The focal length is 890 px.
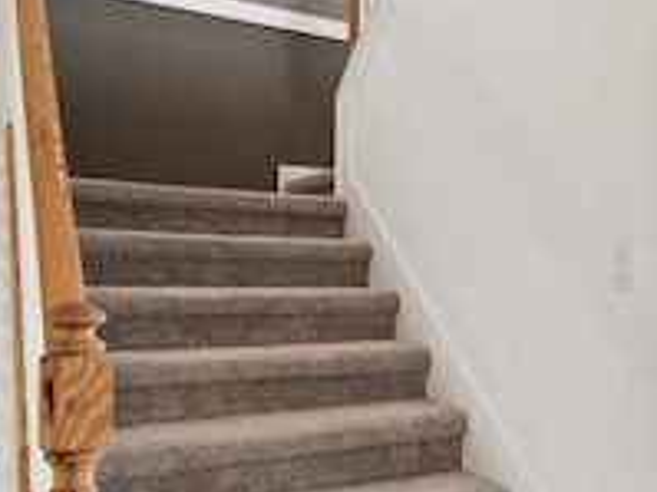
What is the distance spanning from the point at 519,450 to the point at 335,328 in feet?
2.94

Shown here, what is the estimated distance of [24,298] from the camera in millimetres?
2248

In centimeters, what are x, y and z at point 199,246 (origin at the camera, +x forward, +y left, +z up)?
(318, 37, -1)

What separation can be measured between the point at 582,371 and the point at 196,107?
2.92m

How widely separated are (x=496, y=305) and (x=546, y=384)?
0.34m

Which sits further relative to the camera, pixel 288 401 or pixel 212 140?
pixel 212 140

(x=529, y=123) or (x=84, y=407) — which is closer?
(x=84, y=407)

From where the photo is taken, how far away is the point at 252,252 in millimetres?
3249

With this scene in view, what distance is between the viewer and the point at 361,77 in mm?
3630

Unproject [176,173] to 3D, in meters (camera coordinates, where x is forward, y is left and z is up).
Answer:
(4.56, 0.63, 0.32)

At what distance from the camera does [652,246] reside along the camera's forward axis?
73.6 inches

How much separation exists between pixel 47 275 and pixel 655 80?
1233 millimetres

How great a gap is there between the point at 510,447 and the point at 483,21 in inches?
49.2

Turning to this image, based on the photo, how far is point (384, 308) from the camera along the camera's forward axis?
3.10 m

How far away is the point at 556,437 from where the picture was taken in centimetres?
221

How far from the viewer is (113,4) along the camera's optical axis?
451 centimetres

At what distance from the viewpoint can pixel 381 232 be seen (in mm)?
3351

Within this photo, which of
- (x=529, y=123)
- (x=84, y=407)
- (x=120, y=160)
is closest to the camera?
(x=84, y=407)

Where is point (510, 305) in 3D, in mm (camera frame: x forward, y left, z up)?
(2446, -504, -163)

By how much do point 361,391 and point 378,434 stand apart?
0.31 meters

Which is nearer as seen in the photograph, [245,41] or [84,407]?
[84,407]

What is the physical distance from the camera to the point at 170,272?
3176mm

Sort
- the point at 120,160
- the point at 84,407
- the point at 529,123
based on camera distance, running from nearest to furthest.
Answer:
the point at 84,407
the point at 529,123
the point at 120,160
